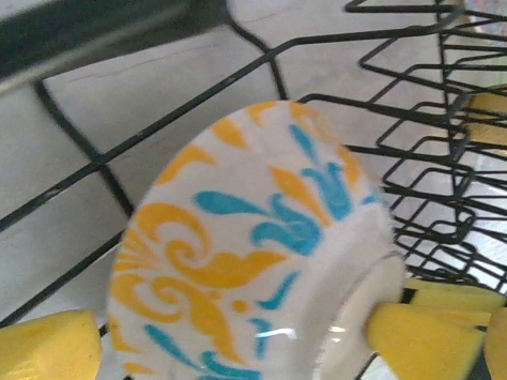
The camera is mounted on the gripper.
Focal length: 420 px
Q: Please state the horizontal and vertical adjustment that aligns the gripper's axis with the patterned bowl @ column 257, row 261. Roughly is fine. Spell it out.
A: One centimetre to the left; zero centimetres up
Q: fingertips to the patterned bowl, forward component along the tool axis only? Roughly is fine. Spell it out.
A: Two centimetres
